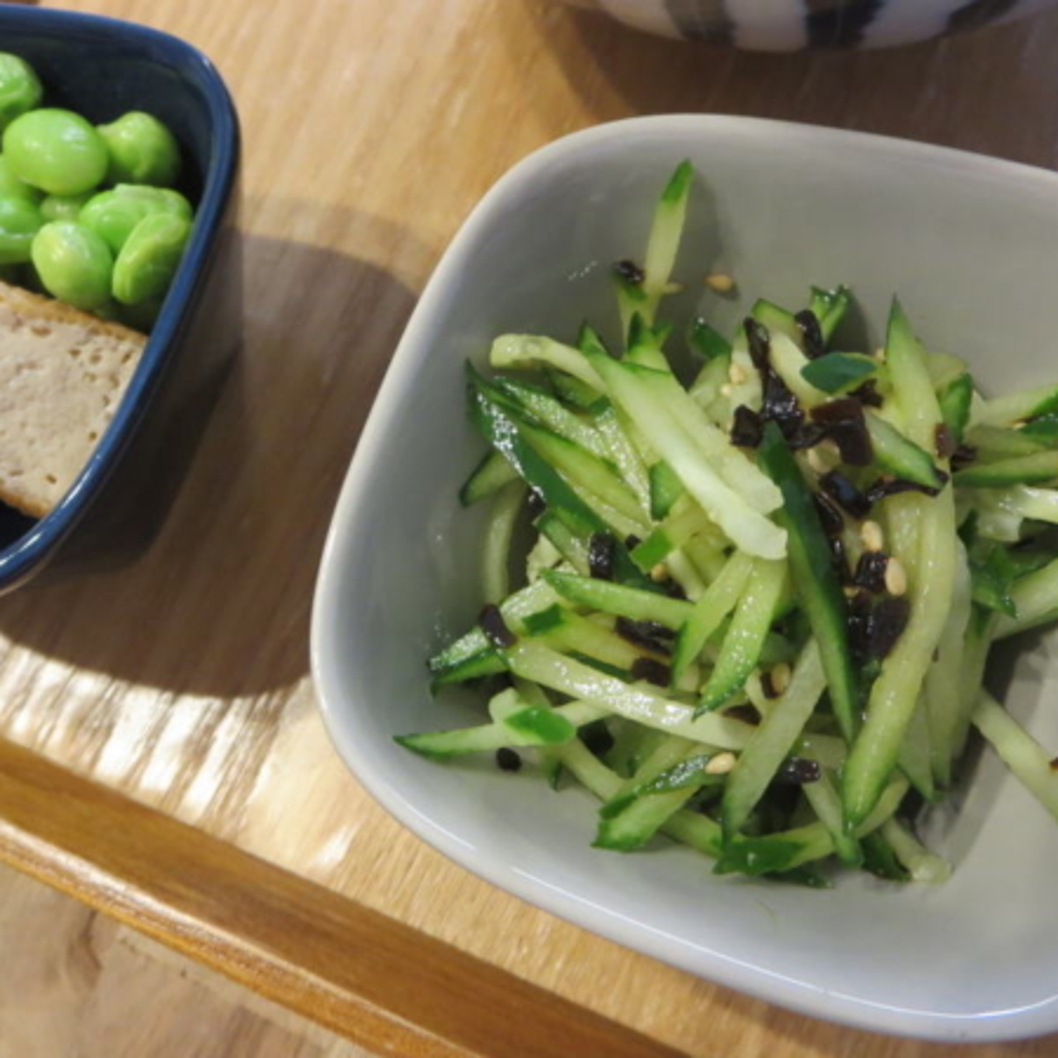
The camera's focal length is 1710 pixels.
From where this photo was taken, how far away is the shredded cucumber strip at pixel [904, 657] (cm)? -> roughly 18.2 cm
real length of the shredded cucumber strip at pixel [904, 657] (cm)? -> roughly 3.7 cm
